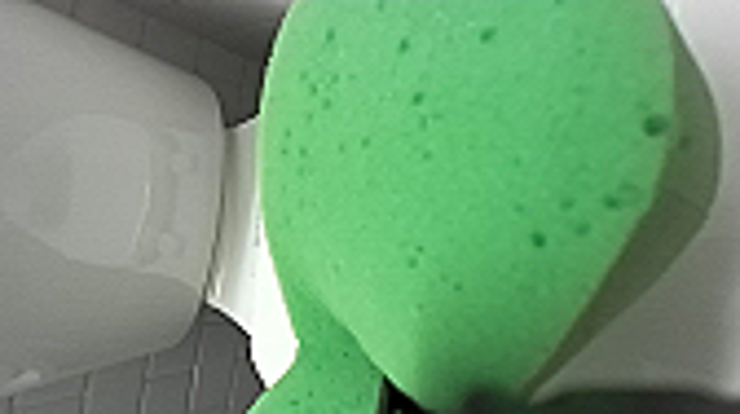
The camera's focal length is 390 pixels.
Q: Need depth of pixel (196, 367) from the camera.
A: 665mm.
Q: Which object has the greater depth, pixel (226, 138) or pixel (28, 266)?
A: Pixel (226, 138).
Q: depth of pixel (160, 314) relative to pixel (50, 226), how much more
A: 85mm.
Q: Q: distance between pixel (160, 314) and pixel (196, 367)?
A: 280mm.
Q: How far is pixel (138, 147) from me, looking through this camera?
A: 399mm.
Q: Guess how far pixel (178, 112) is from the lens.
A: 428mm.
